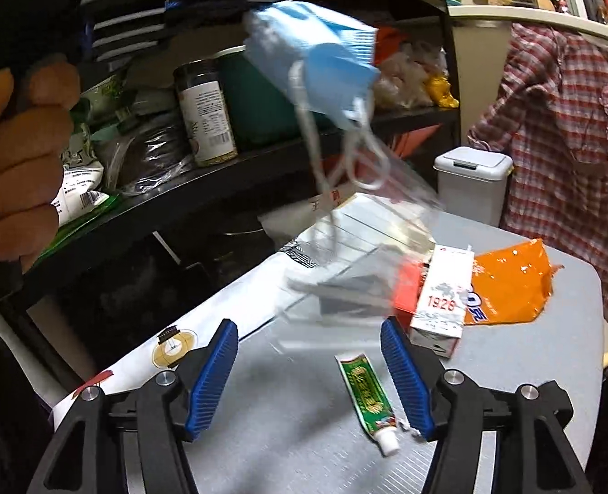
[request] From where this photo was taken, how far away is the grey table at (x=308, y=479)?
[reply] 15.5cm
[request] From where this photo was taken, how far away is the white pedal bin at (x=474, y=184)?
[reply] 59.5cm
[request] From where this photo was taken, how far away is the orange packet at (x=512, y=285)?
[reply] 26.2cm
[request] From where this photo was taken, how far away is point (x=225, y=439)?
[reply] 19.2cm
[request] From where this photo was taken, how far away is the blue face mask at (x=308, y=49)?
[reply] 8.8cm
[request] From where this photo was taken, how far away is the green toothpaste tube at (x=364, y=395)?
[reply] 21.0cm
